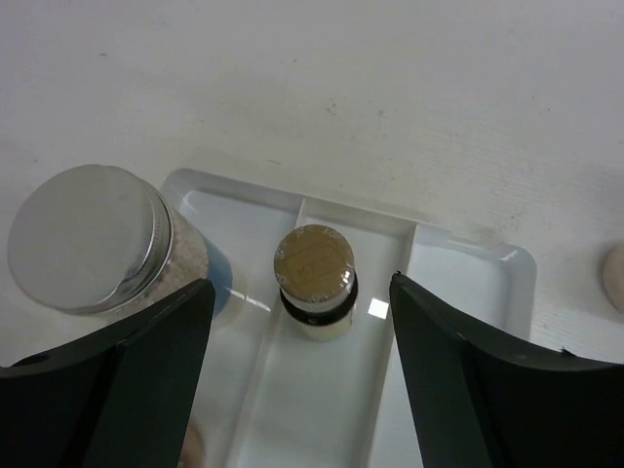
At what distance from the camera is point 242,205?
0.302m

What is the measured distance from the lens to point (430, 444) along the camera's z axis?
0.334 ft

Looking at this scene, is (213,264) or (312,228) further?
(213,264)

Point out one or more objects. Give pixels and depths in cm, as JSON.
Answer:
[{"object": "brown-capped amber bottle", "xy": [314, 278], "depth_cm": 13.0}]

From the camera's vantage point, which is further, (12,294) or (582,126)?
(582,126)

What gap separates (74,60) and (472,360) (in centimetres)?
41.9

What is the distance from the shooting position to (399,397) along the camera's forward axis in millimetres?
260

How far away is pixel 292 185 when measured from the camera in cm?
30.7

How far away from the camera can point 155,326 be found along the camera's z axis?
0.321ft

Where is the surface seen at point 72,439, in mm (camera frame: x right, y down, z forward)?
(-42, 35, 66)

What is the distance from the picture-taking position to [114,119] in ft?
1.088

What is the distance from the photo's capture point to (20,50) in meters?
0.357

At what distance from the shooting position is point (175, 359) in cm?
11.0

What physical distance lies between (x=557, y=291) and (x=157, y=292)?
27.1 centimetres

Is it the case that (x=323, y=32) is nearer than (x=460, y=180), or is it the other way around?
(x=460, y=180)

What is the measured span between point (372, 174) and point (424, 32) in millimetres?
149

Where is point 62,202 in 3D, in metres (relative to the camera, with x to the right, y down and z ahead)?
(-0.096, -0.014, 0.146)

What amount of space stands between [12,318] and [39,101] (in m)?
0.192
